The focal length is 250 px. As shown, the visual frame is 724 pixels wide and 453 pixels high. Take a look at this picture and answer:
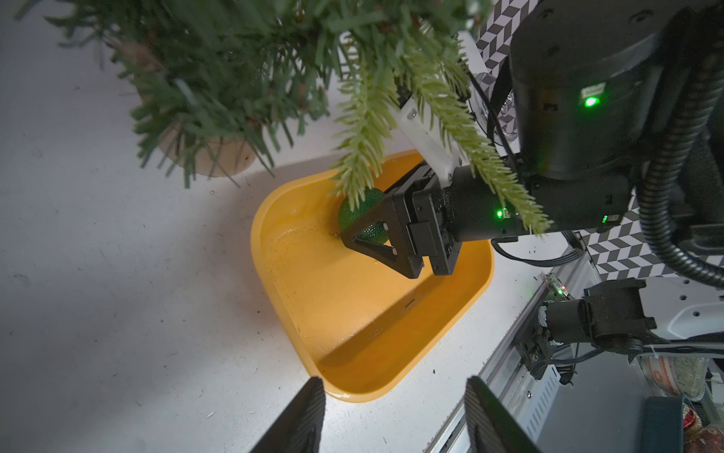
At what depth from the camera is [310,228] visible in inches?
10.25

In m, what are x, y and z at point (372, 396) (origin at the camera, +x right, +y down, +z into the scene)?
(-0.003, 0.110, 0.188)

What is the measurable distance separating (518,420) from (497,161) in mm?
387

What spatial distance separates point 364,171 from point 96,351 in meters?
0.21

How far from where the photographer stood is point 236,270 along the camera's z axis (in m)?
0.21

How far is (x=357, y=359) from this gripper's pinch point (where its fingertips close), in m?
0.16

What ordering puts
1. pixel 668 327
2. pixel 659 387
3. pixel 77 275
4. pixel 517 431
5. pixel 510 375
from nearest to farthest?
pixel 517 431 → pixel 77 275 → pixel 668 327 → pixel 510 375 → pixel 659 387

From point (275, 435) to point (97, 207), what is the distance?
0.708 feet

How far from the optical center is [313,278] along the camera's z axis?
0.818 ft

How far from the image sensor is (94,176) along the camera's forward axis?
181mm

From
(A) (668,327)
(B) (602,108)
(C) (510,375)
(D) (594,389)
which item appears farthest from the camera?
(D) (594,389)

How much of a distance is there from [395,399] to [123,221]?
0.910ft

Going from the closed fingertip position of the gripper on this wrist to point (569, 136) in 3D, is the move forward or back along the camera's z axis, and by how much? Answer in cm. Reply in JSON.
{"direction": "forward", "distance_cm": 2.3}

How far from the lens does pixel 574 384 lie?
44.7cm

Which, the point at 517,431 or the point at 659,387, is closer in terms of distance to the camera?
the point at 517,431

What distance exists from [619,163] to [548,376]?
0.41m

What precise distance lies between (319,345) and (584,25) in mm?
257

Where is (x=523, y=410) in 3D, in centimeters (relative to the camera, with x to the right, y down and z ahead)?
(20.7, 23.1, 35.9)

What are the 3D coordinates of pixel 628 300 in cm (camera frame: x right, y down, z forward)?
(30.8, 7.2, 31.0)

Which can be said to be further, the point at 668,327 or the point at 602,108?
the point at 668,327

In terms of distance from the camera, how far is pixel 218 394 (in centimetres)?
18.8

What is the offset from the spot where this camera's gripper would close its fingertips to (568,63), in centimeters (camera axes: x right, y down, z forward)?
(7.4, -11.3, 0.2)

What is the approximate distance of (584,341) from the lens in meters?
0.36

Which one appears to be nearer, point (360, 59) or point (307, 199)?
point (360, 59)

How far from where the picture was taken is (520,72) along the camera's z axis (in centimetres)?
10.9

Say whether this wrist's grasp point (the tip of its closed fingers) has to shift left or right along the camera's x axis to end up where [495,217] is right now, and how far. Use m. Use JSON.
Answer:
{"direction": "right", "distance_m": 0.082}

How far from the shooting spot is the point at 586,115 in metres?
0.11
